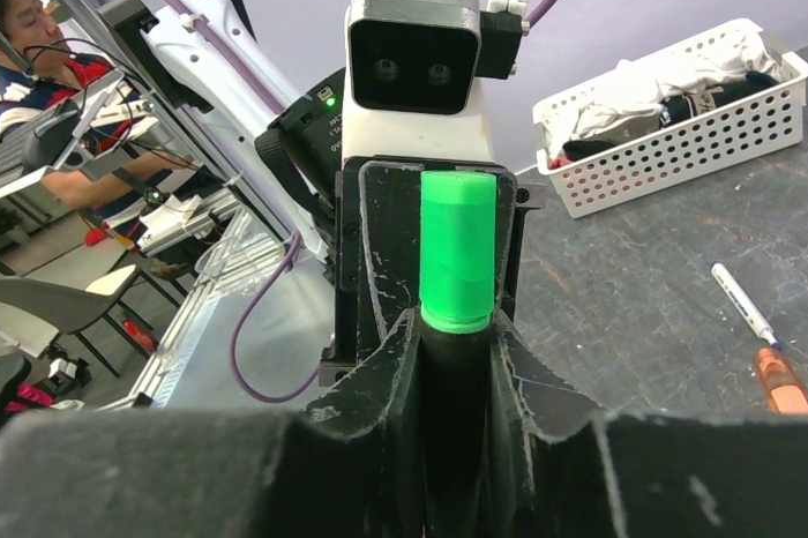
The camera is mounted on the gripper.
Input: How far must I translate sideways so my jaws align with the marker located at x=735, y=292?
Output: 24.5cm right to line up with the marker located at x=735, y=292.
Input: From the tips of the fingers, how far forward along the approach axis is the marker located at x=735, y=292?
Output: Estimated 17.8cm.
